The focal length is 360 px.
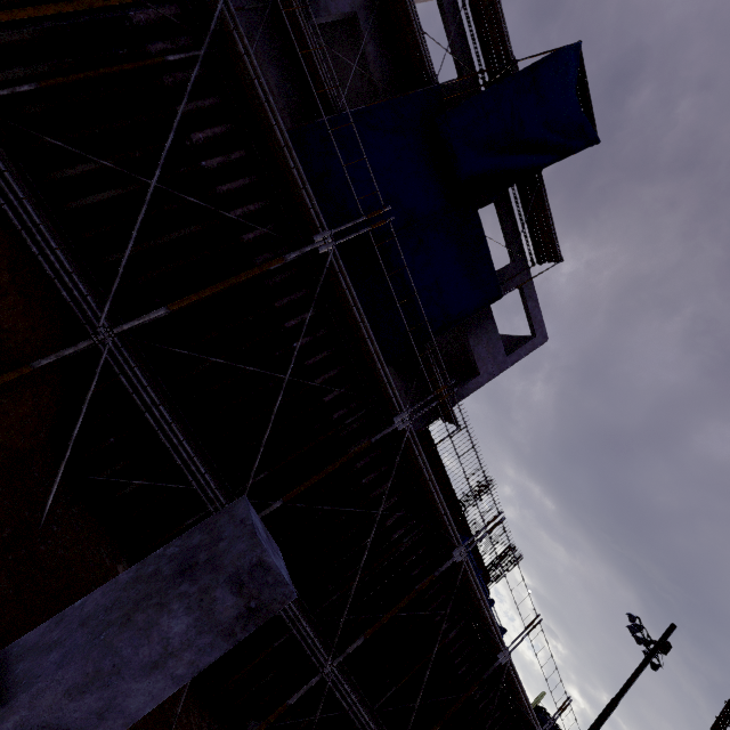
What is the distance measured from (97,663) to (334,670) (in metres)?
7.63

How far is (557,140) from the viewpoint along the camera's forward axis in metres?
14.9

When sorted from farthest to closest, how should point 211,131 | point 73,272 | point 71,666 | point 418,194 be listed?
point 418,194, point 211,131, point 73,272, point 71,666

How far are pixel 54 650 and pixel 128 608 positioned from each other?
0.45 metres

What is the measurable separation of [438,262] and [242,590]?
1281cm

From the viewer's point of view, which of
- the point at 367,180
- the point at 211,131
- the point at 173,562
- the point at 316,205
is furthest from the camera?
the point at 367,180

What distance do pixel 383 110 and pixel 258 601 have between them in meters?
13.8

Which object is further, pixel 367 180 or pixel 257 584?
pixel 367 180

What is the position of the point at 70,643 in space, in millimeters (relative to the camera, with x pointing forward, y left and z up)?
(2182, 1762, -1667)

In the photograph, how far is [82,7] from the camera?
4.95 metres

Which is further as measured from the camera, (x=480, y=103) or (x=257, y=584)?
(x=480, y=103)

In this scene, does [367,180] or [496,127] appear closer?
[367,180]

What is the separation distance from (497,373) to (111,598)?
17460mm

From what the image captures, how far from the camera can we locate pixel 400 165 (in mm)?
12461

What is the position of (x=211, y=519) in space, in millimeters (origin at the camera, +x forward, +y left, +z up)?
(2816, 1184, -1193)

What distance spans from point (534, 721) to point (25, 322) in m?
16.7

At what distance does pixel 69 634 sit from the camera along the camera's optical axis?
2262mm

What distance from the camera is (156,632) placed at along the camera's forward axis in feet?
7.29

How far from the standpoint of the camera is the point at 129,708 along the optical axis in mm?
2205

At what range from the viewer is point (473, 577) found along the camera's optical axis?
971 centimetres

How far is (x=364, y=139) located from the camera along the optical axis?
11.8 meters

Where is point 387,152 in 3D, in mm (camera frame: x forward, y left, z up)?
(12188, -743, 7103)

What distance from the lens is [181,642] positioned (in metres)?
2.29
